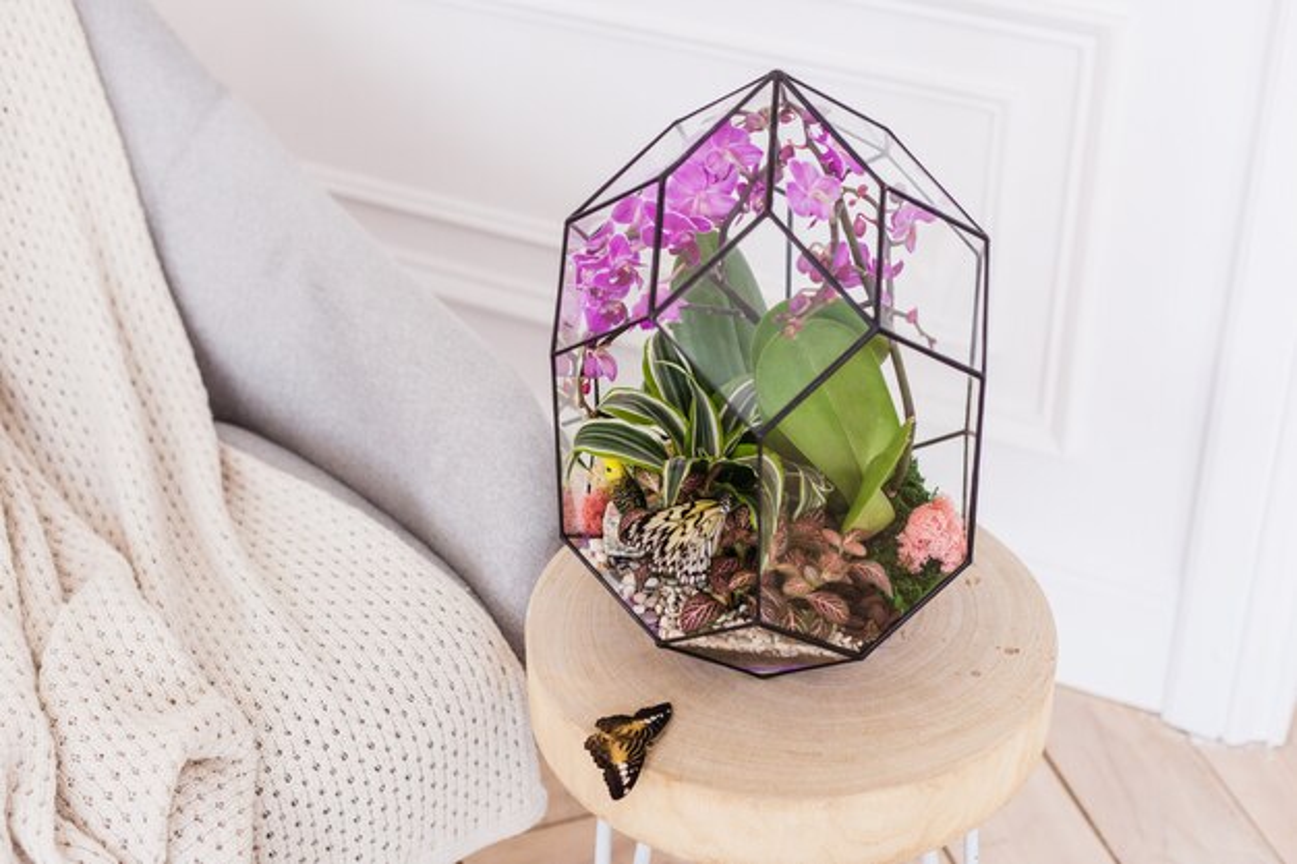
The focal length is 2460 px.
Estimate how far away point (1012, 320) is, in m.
1.938
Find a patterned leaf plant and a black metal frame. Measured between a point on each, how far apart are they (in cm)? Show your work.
Patterned leaf plant: at (693, 438), depth ≈ 142.9 cm
Black metal frame: at (821, 378), depth ≈ 135.4 cm
Difference across the image ≈ 7.7 cm
Depth difference = 142.9 - 135.4 = 7.5 cm
Distance = √(difference across the image² + depth difference²) = √(7.7² + 7.5²) = 10.7 cm
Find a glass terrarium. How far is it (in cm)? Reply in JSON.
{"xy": [769, 380], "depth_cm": 137.4}
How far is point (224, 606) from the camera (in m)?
1.632
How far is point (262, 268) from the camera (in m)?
1.815
